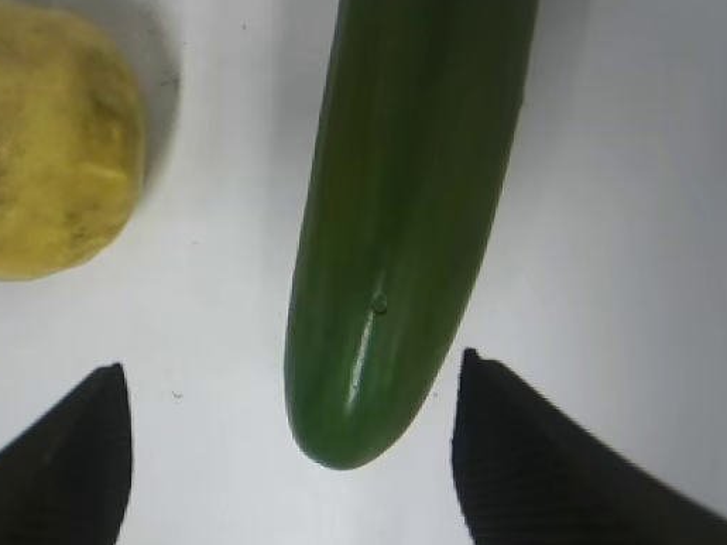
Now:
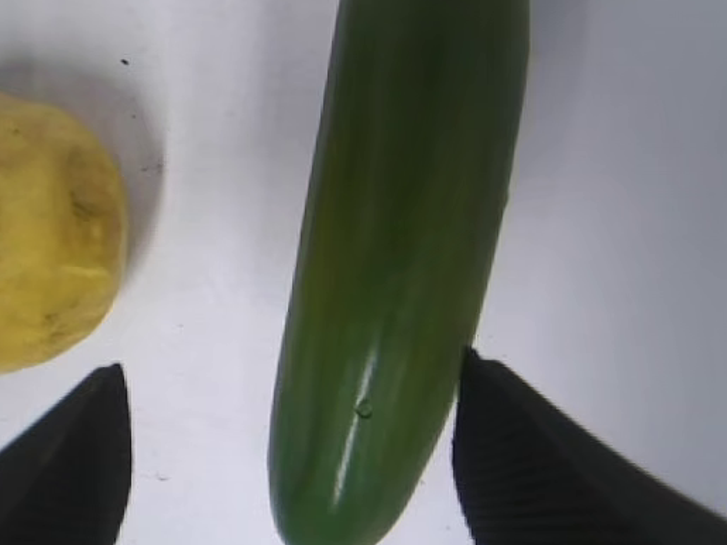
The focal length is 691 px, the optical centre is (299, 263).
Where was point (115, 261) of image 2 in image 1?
[133, 168]
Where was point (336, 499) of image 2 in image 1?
[351, 397]
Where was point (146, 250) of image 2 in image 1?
[163, 167]
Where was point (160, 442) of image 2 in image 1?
[177, 359]
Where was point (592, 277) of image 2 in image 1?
[606, 186]
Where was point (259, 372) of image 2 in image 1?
[274, 288]
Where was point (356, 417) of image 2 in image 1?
[371, 313]
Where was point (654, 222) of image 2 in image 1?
[669, 129]
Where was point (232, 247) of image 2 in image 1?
[248, 163]
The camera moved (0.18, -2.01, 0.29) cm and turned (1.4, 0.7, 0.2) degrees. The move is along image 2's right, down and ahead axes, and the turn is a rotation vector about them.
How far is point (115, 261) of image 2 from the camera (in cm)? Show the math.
In image 1: (133, 168)
Lens distortion: small
With the camera's turn undone = (133, 168) rotated by (-1.4, -0.7, -0.2) degrees = (124, 185)
Shift in y = 185 − 261 = -76 px
Pixels from centre = 185 − 263 = -78 px
Depth = (focal length × move down − pixels from centre × move ahead) ÷ shift = (691 × (-2.01) − (-78) × 0.29) ÷ (-76) = (-1388.91 − (-22.62)) ÷ (-76) = -1366.29 ÷ (-76) = 18.0 cm
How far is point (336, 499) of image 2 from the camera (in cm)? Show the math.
In image 1: (351, 397)
Lens distortion: small
With the camera's turn undone = (351, 397) rotated by (-1.4, -0.7, -0.2) degrees = (343, 414)
Shift in y = 414 − 499 = -85 px
Pixels from centre = 414 − 263 = 151 px
Depth = (focal length × move down − pixels from centre × move ahead) ÷ shift = (691 × (-2.01) − 151 × 0.29) ÷ (-85) = (-1388.91 − 43.79) ÷ (-85) = -1432.7 ÷ (-85) = 16.9 cm
